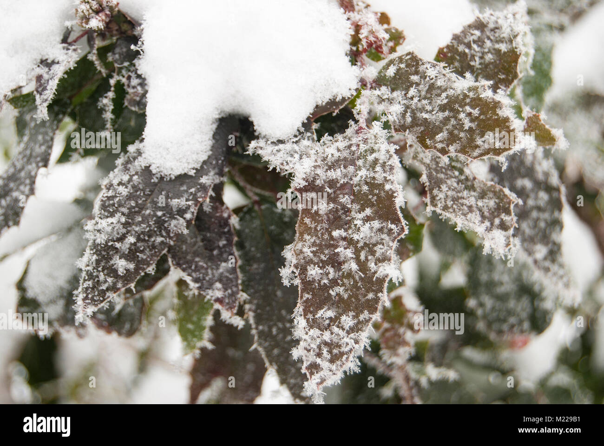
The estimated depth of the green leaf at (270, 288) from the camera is 15 centimeters.
